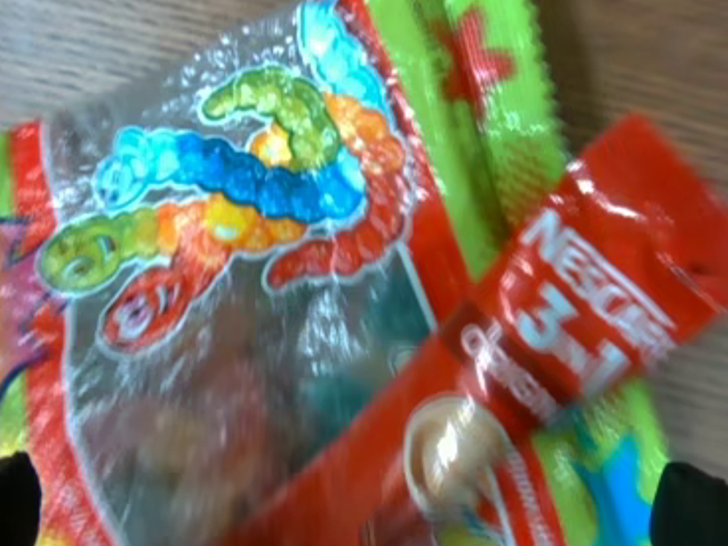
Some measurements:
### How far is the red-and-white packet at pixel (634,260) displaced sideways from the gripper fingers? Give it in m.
0.042 m right

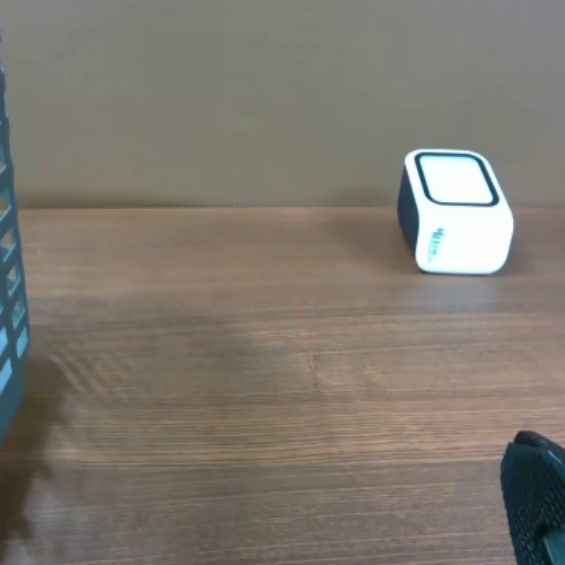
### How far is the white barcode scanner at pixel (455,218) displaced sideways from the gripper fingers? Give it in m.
0.196 m right

